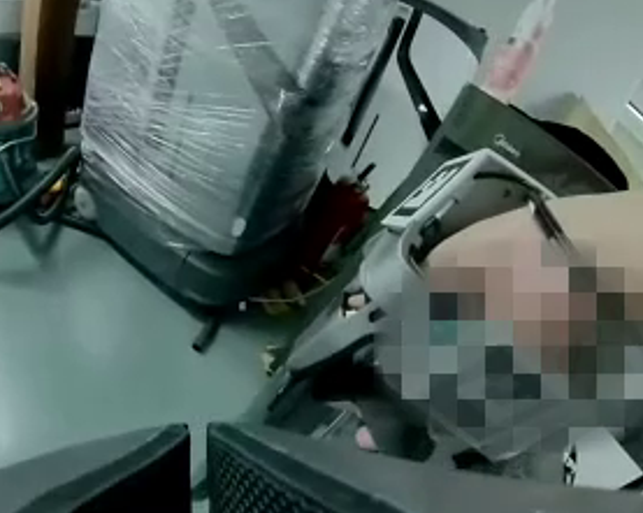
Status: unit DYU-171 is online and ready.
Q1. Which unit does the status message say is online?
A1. DYU-171

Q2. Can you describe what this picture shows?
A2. A tilted view of a cluttered indoor space with a large object wrapped in clear plastic standing on a pale floor, a pixelated patch on the right, and dark gripper parts along the bottom edge.

Q3. Need the farther of point column 175, row 247 and point column 59, row 145 from the camera.
A3. point column 59, row 145

Q4. Nearer to camera: point column 449, row 442, or point column 73, row 8?
A4. point column 449, row 442

Q5. depth of point column 235, row 370 relative to the plastic-wrapped load at column 230, row 68, how much more
I need it in inches.
A5. 11.2

Q6. Depth check: which is nearer the camera, point column 477, row 24 or point column 391, row 49?
A6. point column 391, row 49

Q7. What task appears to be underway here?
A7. It isn't clear from this one photo, as the gripper isn't plainly holding or handling anything.

